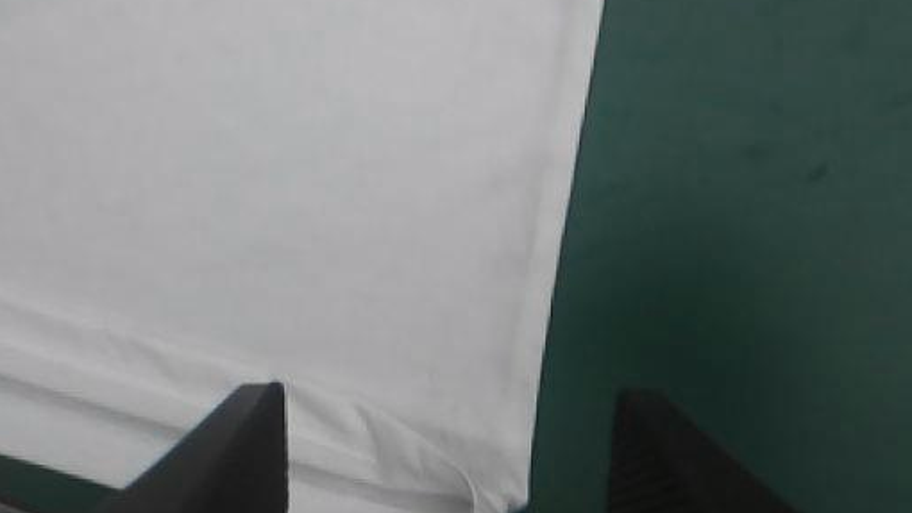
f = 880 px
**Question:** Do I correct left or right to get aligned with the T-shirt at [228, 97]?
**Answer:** left

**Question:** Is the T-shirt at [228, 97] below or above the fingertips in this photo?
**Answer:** above

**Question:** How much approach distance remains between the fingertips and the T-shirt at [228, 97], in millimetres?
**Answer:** 205 mm

